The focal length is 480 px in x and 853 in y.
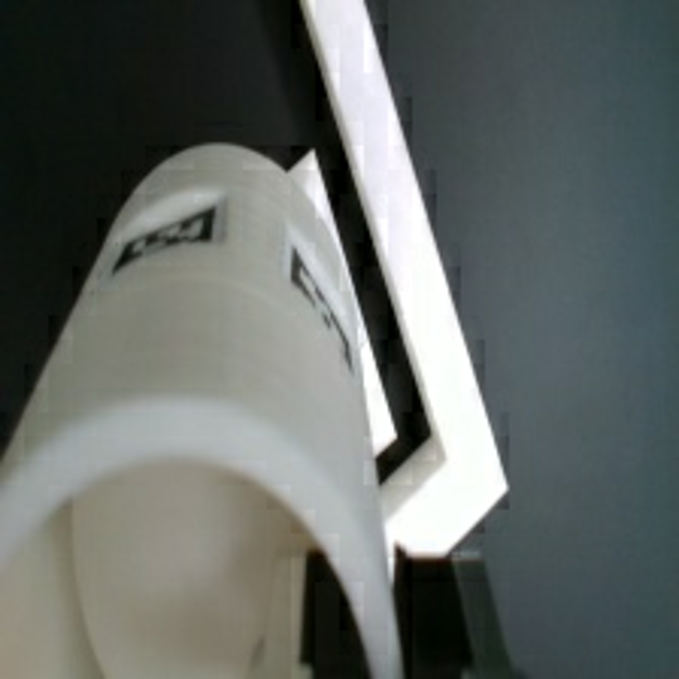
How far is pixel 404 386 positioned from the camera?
0.23 meters

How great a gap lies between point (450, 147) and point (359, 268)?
54 millimetres

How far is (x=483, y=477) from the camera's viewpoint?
20.5 cm

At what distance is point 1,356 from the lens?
0.22 meters

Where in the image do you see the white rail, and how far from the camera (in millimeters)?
(401, 259), 197 millimeters

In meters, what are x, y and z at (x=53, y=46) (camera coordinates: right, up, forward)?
(-0.130, 0.072, 0.214)

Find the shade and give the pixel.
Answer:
[213,395]

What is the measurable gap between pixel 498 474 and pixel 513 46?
11.2 cm

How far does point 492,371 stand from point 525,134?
0.214ft

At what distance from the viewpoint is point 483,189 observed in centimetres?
22.9

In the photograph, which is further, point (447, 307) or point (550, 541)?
point (550, 541)

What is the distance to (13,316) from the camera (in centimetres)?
22.0

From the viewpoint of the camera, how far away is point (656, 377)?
0.783 ft

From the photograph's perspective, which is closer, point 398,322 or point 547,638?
point 398,322

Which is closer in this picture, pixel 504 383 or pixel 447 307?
pixel 447 307

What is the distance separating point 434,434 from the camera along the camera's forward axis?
207 millimetres

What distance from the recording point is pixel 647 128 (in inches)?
9.11

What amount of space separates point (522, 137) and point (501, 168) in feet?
0.04

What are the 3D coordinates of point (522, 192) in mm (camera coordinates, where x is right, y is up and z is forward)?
(85, 38, 230)
